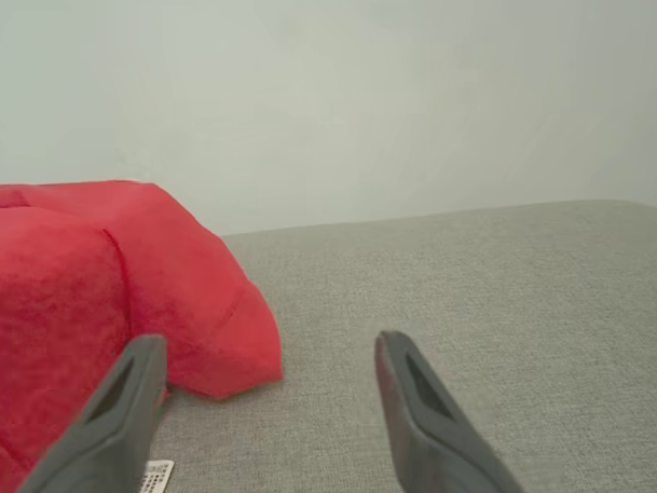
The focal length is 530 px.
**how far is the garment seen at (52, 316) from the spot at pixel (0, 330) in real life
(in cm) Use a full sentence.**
Taking depth into account, the spot at pixel (0, 330) and the garment seen at (52, 316) are 1.8 centimeters apart.

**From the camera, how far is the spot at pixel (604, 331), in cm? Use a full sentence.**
Looking through the camera, the spot at pixel (604, 331) is about 29.4 centimeters away.

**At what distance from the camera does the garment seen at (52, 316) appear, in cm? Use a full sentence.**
From the lens, the garment seen at (52, 316) is about 17.2 centimeters away.

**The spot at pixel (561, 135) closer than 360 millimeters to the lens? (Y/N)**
N

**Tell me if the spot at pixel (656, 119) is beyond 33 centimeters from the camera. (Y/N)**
Y

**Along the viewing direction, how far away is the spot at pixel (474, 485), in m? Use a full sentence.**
The spot at pixel (474, 485) appears at a camera distance of 0.071 meters.

